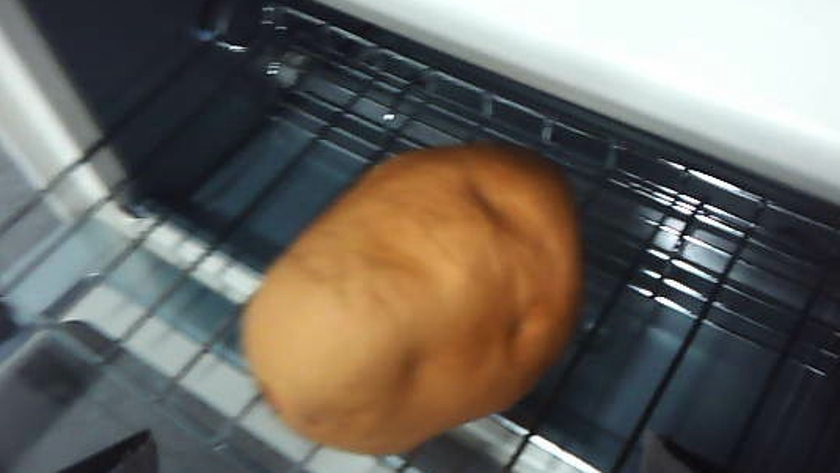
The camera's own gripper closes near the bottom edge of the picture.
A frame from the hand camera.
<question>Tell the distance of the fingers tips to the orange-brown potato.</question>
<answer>29 mm</answer>
